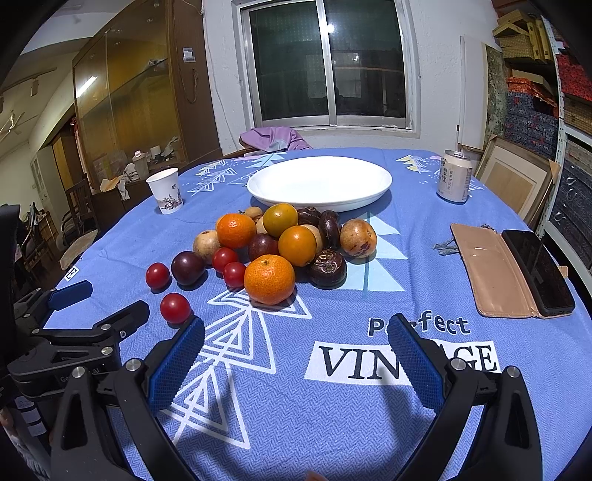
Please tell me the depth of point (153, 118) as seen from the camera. 1165mm
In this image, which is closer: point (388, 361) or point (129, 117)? point (388, 361)
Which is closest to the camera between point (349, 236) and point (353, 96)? point (349, 236)
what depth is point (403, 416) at 108mm
